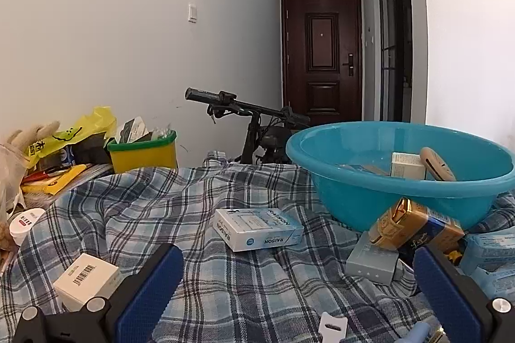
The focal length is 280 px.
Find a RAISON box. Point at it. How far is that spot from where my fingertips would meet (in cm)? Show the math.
Where the fingertips would meet: pixel (298, 237), depth ≈ 13.1 cm
RAISON box: pixel (259, 228), depth ≈ 28.0 cm
Ahead = object depth - fingertip depth = 28.0 - 13.1 = 14.9 cm
Right of the fingertips ≈ -4.0 cm
Down from the fingertips ≈ 3.1 cm
Total distance = sqrt(ahead^2 + right^2 + down^2) = sqrt(14.9^2 + (-4.0)^2 + 3.1^2) = 15.7 cm
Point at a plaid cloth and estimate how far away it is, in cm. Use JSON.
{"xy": [227, 294], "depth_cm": 21.1}
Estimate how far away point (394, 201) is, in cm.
25.6
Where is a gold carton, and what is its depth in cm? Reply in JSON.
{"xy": [412, 228], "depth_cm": 23.2}
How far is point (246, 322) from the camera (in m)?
0.19
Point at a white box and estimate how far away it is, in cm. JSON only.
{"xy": [87, 278], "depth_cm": 16.7}
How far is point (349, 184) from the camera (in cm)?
25.5
